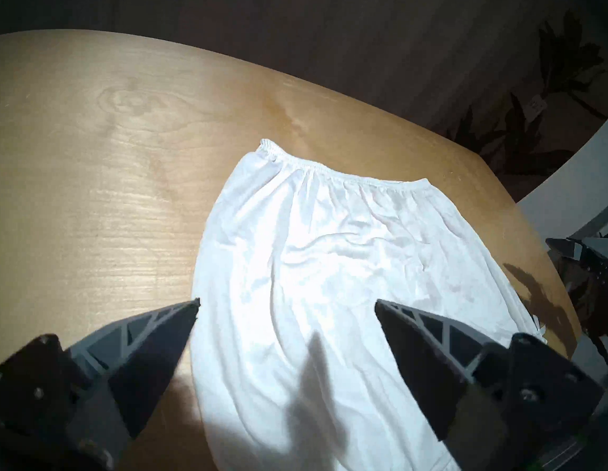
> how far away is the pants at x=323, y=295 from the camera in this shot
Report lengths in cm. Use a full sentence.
The pants at x=323, y=295 appears at a camera distance of 20 centimetres.
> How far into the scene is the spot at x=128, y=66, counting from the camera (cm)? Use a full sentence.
Relative to the camera, the spot at x=128, y=66 sits at a depth of 25 centimetres.
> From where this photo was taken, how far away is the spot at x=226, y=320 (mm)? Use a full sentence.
The distance from the camera to the spot at x=226, y=320 is 152 millimetres.
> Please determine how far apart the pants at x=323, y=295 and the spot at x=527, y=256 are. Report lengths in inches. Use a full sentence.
A straight line from the pants at x=323, y=295 to the spot at x=527, y=256 would be 22 inches long.
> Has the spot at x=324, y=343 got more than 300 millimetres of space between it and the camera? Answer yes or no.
no
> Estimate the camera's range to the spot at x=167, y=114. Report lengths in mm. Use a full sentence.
From where the picture was taken, the spot at x=167, y=114 is about 234 millimetres away.
